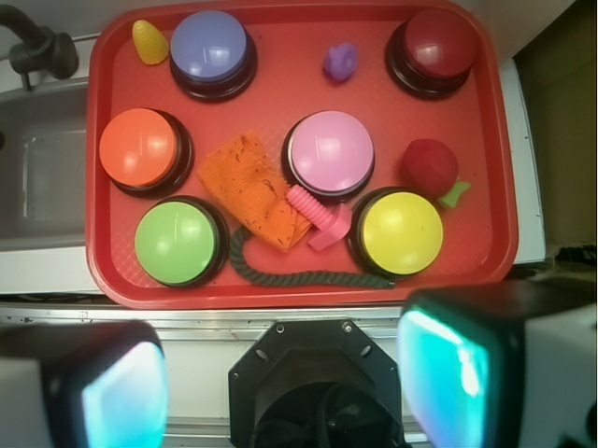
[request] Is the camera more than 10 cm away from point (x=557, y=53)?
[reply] Yes.
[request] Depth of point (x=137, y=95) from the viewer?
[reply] Around 30.8 cm.
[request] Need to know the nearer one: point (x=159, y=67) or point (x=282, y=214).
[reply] Point (x=282, y=214).
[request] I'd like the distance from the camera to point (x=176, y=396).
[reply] Around 28.7 cm.
